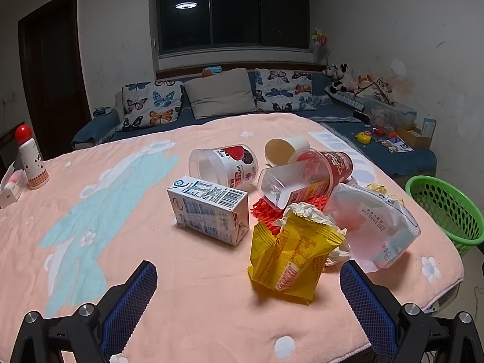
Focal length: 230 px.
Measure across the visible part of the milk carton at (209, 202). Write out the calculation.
Real size ≈ 7.3 cm
Edge pixels: (201, 233), (215, 183)
Size in pixels = √((215 − 201)² + (233 − 183)²) = 52 px
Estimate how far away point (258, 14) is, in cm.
223.4
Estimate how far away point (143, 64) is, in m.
1.749
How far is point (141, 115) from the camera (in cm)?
170.2
